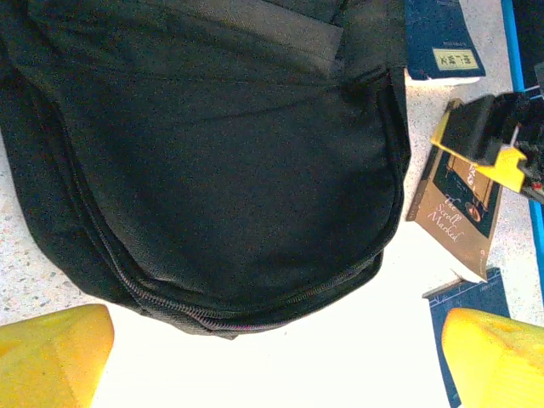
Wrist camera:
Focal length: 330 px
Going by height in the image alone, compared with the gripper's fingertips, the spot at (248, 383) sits lower.
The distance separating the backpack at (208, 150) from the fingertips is 17.0 centimeters.
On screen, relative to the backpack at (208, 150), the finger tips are lower.
